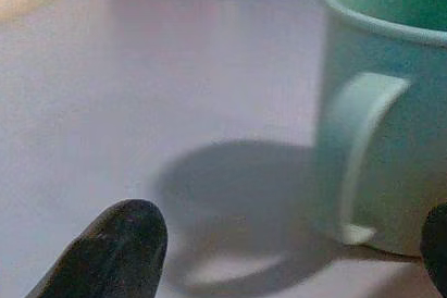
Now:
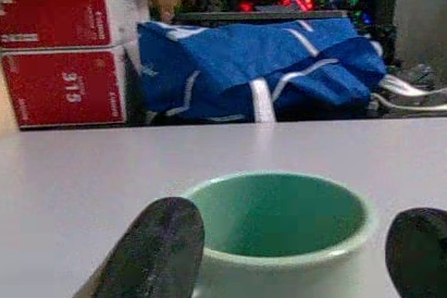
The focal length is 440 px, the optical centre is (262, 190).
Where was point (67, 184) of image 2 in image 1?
[156, 28]
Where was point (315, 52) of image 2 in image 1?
out of view
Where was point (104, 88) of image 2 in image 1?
out of view
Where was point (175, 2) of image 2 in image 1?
out of view
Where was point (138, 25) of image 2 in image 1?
out of view
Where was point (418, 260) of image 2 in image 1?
on the gripper
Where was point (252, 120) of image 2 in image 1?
out of view
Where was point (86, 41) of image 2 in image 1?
out of view
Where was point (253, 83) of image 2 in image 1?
out of view
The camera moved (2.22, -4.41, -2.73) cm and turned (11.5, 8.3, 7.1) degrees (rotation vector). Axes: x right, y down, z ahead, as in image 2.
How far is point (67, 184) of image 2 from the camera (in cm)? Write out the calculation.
In image 1: (156, 28)
Lens distortion: small
Corrected for the turn = (156, 28) rotated by (-11.5, -8.3, -7.1) degrees = (79, 135)
Disparity in y = 135 - 184 = -49 px
Pixels from centre = 135 - 190 = -55 px
Depth = (focal length * move down - pixels from centre * move ahead) / disparity = (440 * (-4.41) - (-55) * (-2.73)) / (-49) = (-1940.4 - 150.15) / (-49) = -2090.55 / (-49) = 42.7 cm
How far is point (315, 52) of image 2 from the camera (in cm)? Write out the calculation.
In image 1: out of view, so can't triangulate
Estimated depth ≈ 62.3 cm
